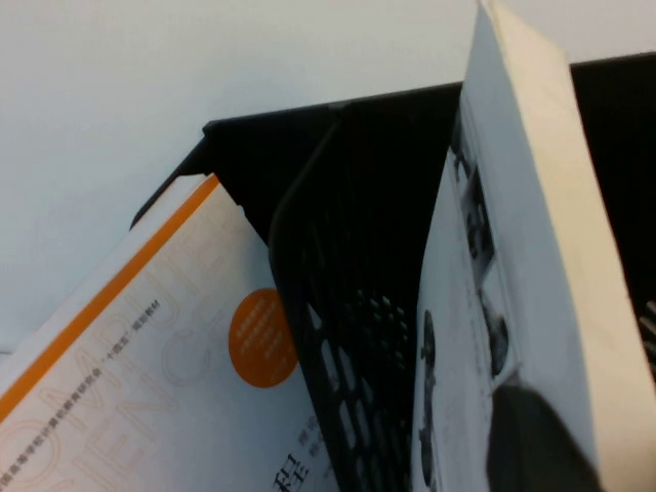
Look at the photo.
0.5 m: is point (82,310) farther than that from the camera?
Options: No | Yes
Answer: No
